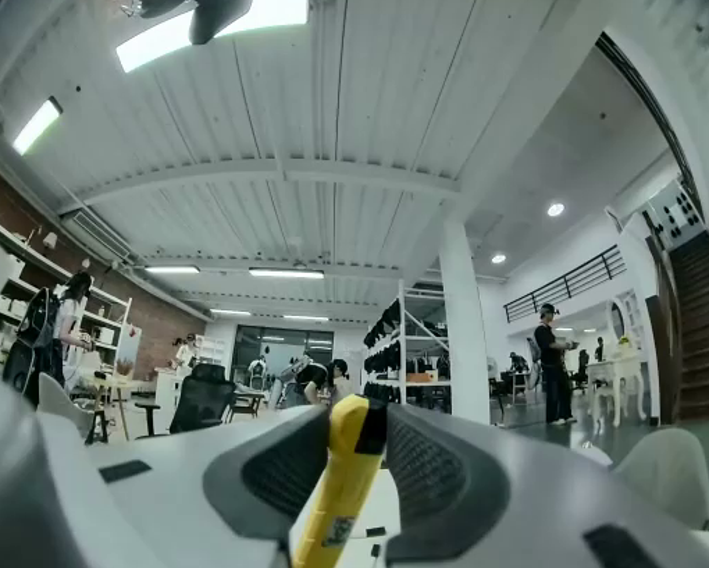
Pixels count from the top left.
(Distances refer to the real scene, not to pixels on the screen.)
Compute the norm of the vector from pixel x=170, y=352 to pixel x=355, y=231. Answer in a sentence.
The actual distance between pixel x=170, y=352 and pixel x=355, y=231 is close to 5.66 metres.

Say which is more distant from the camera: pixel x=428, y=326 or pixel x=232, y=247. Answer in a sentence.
In terms of distance to the camera, between pixel x=428, y=326 and pixel x=232, y=247 the larger belongs to pixel x=232, y=247.

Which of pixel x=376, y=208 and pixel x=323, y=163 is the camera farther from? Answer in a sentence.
Looking at pixel x=376, y=208 and pixel x=323, y=163, the one further back is pixel x=376, y=208.

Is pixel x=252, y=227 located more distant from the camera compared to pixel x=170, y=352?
no

